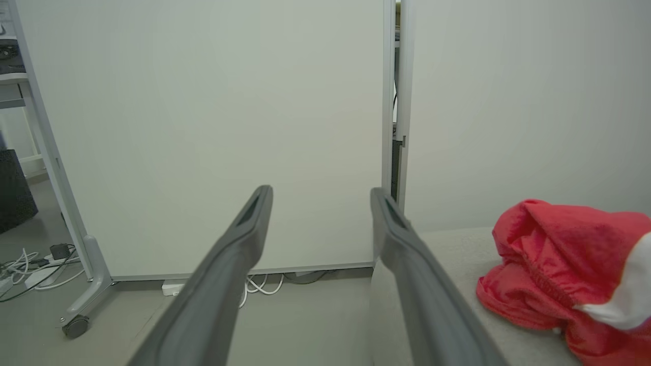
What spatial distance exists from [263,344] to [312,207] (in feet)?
1.334

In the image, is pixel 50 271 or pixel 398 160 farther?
pixel 50 271

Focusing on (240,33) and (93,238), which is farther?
(93,238)

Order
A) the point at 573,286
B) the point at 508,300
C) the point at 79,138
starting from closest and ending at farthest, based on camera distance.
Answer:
the point at 573,286
the point at 508,300
the point at 79,138

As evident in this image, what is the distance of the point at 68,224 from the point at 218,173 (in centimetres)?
55.0

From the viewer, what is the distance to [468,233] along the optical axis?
1.626ft

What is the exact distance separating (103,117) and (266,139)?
464 millimetres

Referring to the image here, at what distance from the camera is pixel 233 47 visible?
2.094 ft

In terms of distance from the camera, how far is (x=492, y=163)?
752 millimetres

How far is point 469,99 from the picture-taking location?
2.253 ft

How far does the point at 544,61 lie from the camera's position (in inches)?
25.70

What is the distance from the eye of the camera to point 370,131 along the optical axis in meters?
0.717

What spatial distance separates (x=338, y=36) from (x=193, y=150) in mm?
511

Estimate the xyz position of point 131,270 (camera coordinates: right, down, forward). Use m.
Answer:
(-0.668, 0.312, 0.854)

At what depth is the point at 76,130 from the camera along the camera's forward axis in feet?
2.283

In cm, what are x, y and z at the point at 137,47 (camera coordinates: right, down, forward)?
(-48.4, -34.9, 63.2)

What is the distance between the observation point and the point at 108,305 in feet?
2.746

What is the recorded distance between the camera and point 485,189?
78.0cm

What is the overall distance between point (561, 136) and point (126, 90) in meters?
1.263

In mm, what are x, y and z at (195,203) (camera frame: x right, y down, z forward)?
(-400, 70, 777)

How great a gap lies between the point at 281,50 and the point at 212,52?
0.180 metres

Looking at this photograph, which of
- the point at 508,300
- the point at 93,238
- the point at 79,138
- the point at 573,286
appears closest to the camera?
the point at 573,286

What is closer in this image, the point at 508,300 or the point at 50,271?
the point at 508,300
